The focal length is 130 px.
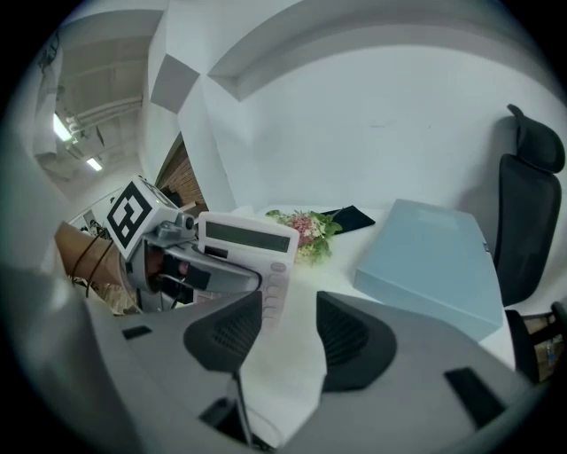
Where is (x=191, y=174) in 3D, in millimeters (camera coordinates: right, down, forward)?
(-1055, -554, 1240)

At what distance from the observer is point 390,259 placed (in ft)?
0.60

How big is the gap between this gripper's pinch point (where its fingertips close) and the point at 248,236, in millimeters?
53

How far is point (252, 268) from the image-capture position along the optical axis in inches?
4.73

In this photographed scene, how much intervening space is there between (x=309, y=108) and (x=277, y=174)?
0.33 metres

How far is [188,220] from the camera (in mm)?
148

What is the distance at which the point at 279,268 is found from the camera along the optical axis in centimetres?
12.2

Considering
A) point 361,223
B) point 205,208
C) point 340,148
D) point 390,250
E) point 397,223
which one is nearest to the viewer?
point 390,250

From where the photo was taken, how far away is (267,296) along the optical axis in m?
0.12

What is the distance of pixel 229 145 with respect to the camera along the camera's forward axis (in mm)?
548

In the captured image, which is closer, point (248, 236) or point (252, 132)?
point (248, 236)

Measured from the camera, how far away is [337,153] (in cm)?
45.8

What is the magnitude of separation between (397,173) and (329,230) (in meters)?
0.35

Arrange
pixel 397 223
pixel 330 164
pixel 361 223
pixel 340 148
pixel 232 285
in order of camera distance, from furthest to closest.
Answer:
pixel 330 164
pixel 340 148
pixel 361 223
pixel 397 223
pixel 232 285

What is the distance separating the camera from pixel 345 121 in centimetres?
38.1

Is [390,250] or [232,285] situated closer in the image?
[232,285]

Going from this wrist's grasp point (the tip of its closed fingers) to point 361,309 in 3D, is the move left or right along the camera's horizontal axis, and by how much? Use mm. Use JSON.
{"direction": "right", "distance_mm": 46}

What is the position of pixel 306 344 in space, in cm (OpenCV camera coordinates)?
(2.9, 17.4, 15.4)

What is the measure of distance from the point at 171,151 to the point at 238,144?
45.60 inches

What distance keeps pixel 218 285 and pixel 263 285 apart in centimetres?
4.2

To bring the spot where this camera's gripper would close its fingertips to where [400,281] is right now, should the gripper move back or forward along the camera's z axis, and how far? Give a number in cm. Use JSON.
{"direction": "forward", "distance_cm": 3.7}

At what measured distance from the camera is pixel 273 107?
1.560ft

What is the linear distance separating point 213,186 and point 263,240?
0.72m

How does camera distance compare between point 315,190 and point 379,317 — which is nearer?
point 379,317

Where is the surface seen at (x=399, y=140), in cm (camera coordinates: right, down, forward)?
(37.1, -27.8, 32.0)

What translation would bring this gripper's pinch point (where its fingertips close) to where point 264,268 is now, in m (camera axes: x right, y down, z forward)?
(-0.014, -0.012, 0.014)

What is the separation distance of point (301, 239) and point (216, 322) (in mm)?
241
